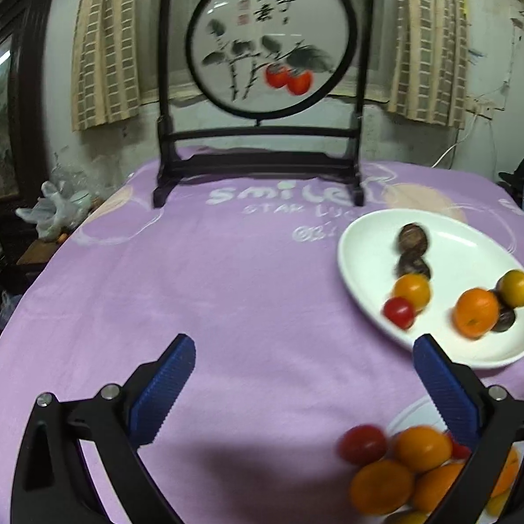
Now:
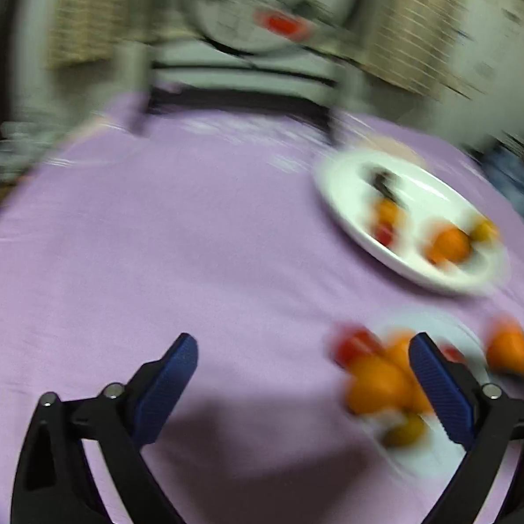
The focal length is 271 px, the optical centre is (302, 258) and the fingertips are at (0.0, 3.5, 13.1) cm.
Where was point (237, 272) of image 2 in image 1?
[246, 363]
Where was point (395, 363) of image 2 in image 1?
[405, 464]
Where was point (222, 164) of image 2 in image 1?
[236, 238]
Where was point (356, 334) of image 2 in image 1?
[367, 431]
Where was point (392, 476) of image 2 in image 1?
out of view
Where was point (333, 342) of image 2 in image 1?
[342, 439]
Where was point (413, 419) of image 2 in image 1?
[418, 515]
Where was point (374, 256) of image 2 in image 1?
[394, 340]
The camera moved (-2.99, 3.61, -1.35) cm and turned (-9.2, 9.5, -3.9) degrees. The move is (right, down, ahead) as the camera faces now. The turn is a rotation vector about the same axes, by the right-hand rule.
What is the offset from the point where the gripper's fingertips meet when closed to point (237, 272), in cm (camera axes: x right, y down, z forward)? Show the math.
In image 1: (246, 363)
Lens distortion: too large to triangulate
Depth by eye: about 21.2 cm
Right of the camera = (x - centre x) * depth / focal length = (237 - 302) * 21.2 / 271 = -5.1 cm
Down from the camera = (y - centre y) * depth / focal length = (272 - 258) * 21.2 / 271 = 1.1 cm
From the fingertips = (right, down, depth) - fingertips = (-5.1, 1.1, 21.2) - (0.0, 3.5, 13.1) = (-5.1, -2.4, 8.1) cm
Would closing now pinch that exact spot? no
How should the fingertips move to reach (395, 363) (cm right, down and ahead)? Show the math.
In image 1: (405, 464)
Lens distortion: too large to triangulate
Depth by eye: about 16.4 cm
Right of the camera: about 6.2 cm
Down from the camera: about 7.1 cm
From the fingertips = (right, down, depth) - fingertips = (6.2, 7.1, 16.4) - (0.0, 3.5, 13.1) = (6.2, 3.6, 3.3) cm
Would closing now pinch that exact spot? no
